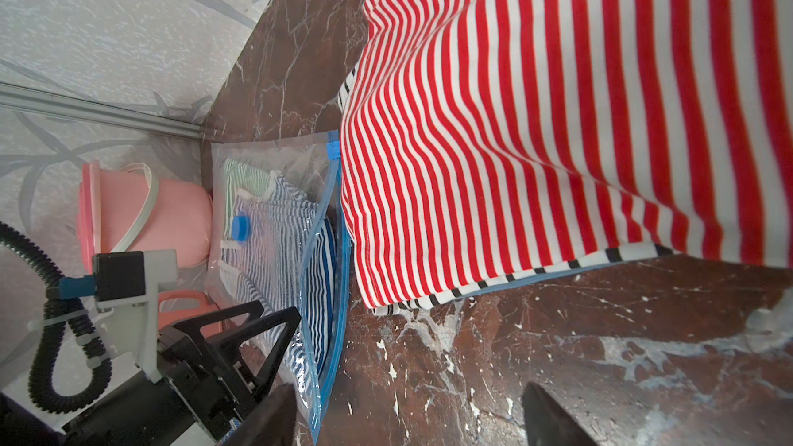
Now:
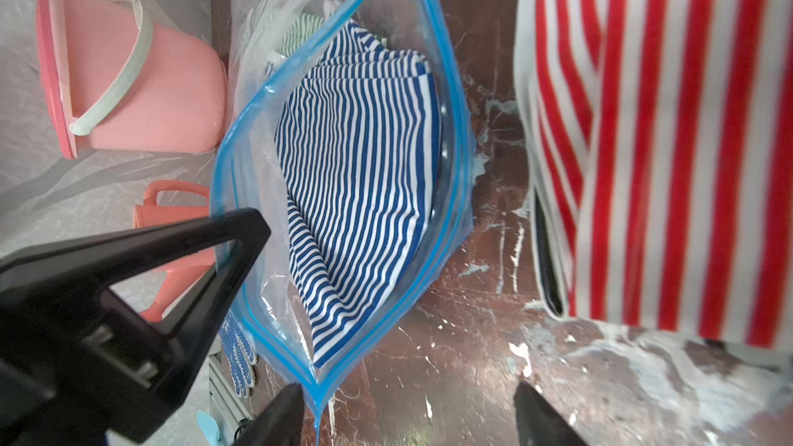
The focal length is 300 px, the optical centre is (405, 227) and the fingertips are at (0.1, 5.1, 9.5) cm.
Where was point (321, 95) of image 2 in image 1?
[270, 223]
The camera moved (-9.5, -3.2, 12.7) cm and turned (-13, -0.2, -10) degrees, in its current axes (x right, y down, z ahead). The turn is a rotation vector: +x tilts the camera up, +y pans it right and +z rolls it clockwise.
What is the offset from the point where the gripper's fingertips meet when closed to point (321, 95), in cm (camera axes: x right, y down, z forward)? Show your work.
In image 1: (270, 223)
Lens distortion: small
Without the rotation = (270, 223) rotated by (13, 0.2, 10) degrees = (275, 129)
Disparity in x = 275 − 321 = -46 px
Pixels from centre = 275 − 405 = -130 px
Depth = (focal length × move right − pixels from centre × move ahead) / disparity = (300 × (-9.5) − (-130) × 12.7) / (-46) = (-2850 − (-1651)) / (-46) = -1199 / (-46) = 26.1 cm
Right of the camera ≈ -7.3 cm
Down from the camera ≈ -10.7 cm
Offset = (right, down, depth) − fingertips = (-7.3, -10.7, 26.1) − (0.1, 5.1, 9.5) = (-7.4, -15.8, 16.6) cm
Would the fingertips close on that exact spot? no
